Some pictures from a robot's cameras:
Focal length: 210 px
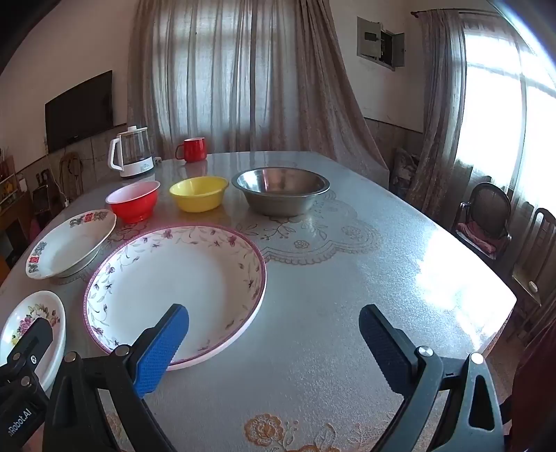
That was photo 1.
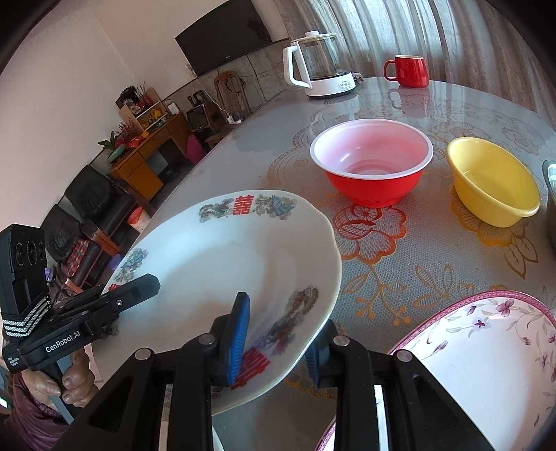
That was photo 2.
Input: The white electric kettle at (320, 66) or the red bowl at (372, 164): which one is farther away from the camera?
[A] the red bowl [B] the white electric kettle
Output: [B] the white electric kettle
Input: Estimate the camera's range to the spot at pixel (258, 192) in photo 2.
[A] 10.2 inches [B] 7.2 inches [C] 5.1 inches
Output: [B] 7.2 inches
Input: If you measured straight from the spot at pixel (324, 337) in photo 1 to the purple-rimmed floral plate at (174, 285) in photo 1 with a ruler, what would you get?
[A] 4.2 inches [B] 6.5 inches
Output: [B] 6.5 inches
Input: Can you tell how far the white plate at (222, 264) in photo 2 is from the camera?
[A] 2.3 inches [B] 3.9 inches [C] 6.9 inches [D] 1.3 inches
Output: [C] 6.9 inches
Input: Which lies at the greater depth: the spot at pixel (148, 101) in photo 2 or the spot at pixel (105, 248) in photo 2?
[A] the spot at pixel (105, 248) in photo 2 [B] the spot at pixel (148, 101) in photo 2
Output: [B] the spot at pixel (148, 101) in photo 2
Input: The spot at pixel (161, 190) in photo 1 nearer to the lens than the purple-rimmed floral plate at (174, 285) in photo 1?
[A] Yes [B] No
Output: [B] No
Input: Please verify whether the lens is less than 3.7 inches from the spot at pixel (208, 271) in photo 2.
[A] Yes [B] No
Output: [B] No
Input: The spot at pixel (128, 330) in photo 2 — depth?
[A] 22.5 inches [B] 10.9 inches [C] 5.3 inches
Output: [C] 5.3 inches
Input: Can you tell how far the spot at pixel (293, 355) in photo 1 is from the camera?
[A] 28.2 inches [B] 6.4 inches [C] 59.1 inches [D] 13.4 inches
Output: [B] 6.4 inches
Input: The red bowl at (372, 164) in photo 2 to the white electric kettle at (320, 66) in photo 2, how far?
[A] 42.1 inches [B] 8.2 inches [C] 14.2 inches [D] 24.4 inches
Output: [C] 14.2 inches
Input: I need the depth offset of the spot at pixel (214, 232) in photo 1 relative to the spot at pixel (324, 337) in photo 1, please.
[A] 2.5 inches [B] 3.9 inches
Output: [B] 3.9 inches
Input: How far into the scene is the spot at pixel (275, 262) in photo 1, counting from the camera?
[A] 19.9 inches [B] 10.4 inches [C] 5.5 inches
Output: [B] 10.4 inches
